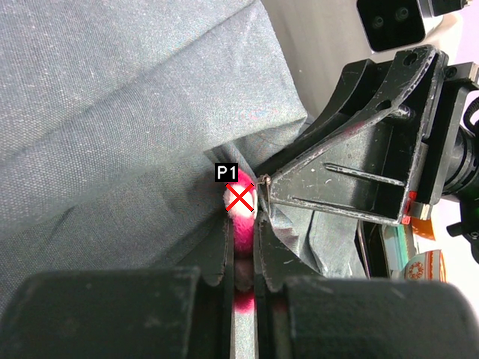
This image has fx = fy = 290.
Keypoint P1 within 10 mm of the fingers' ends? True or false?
False
